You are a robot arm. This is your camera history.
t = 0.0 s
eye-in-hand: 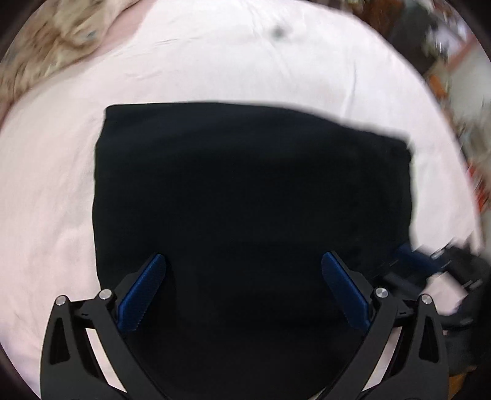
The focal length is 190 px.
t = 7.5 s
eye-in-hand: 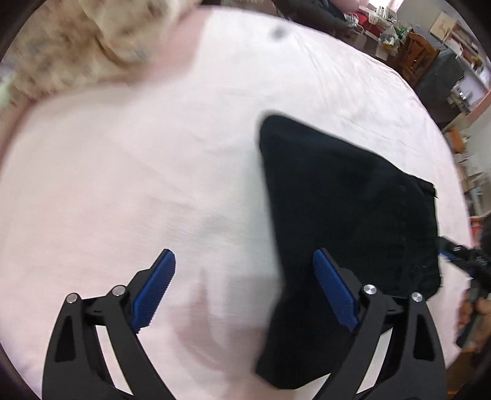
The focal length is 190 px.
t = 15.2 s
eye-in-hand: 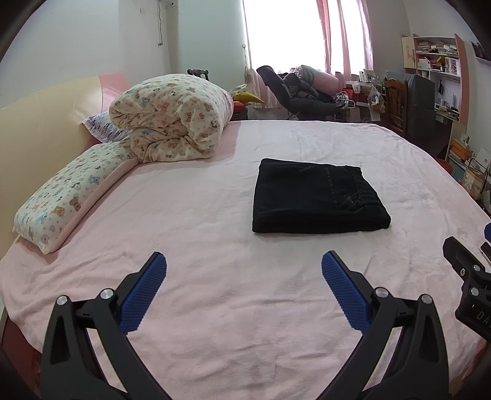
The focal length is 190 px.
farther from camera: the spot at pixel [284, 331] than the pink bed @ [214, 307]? no
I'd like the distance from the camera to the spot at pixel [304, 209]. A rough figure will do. 0.35 meters, roughly.
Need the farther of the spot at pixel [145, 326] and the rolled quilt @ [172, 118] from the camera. The rolled quilt @ [172, 118] is further.
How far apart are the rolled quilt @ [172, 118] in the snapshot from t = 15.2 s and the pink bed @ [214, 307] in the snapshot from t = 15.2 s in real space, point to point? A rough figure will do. Straight line: 0.69 meters.
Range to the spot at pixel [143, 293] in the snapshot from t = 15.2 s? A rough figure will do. Maybe 0.08 meters.
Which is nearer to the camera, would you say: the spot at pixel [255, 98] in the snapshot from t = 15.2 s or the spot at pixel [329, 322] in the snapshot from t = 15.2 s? The spot at pixel [329, 322] in the snapshot from t = 15.2 s is in front.
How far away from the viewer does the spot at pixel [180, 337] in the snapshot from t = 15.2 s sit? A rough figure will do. 0.19 meters or so.
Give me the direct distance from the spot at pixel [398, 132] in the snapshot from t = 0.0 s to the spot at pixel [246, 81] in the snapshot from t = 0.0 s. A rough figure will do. Estimated: 0.29 meters.
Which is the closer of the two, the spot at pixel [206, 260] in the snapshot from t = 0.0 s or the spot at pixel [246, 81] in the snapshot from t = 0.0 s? It looks like the spot at pixel [206, 260] in the snapshot from t = 0.0 s is nearer.
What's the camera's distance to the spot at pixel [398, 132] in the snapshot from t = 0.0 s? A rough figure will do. I'd say 0.24 meters.
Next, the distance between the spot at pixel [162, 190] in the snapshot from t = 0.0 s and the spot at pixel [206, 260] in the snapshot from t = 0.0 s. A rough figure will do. 0.06 meters or so.
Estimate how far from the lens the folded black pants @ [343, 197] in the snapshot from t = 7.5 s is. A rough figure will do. Roughly 0.16 meters from the viewpoint.
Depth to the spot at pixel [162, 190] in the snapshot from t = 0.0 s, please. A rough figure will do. Looks like 0.13 meters.
